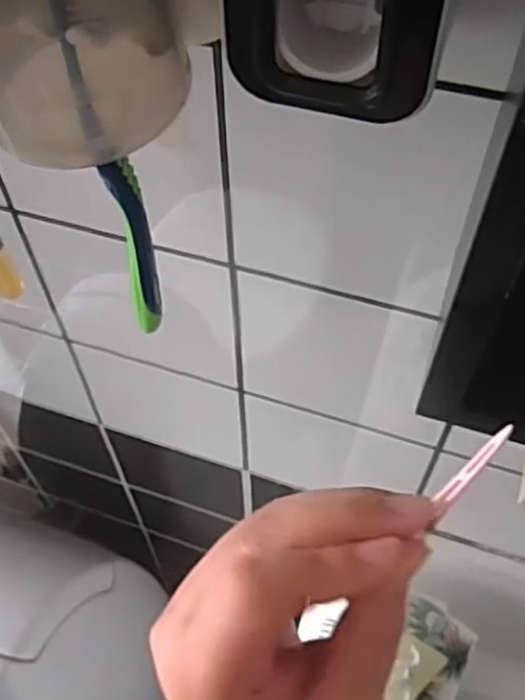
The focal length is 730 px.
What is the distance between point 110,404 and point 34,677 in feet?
0.958

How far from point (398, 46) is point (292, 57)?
0.034m

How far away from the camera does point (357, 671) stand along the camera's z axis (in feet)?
0.761

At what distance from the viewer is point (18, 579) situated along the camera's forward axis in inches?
30.60

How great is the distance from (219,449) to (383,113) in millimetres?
510

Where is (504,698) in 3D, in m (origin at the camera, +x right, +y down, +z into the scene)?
(0.211, 0.304, 0.659)

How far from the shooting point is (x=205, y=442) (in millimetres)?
709

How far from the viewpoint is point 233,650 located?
8.34 inches

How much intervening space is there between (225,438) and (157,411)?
0.235 ft

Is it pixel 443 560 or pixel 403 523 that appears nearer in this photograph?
pixel 403 523

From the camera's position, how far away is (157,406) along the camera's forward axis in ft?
2.332

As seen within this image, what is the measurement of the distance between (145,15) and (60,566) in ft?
2.341

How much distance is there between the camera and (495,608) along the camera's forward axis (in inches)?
25.20

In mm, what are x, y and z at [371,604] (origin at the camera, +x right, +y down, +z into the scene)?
(32, 76, 224)

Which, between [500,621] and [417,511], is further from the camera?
[500,621]

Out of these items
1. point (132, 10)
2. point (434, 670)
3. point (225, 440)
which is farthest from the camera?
point (225, 440)

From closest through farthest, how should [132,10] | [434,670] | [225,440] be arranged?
[132,10] → [434,670] → [225,440]

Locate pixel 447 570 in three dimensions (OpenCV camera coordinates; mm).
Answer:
(159, 189, 644)

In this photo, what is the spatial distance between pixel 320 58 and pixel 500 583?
53.0 centimetres

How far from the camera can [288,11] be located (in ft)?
0.769

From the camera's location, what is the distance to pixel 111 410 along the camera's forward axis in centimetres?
71.0

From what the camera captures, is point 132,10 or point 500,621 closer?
point 132,10

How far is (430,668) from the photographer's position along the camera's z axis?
0.596 meters
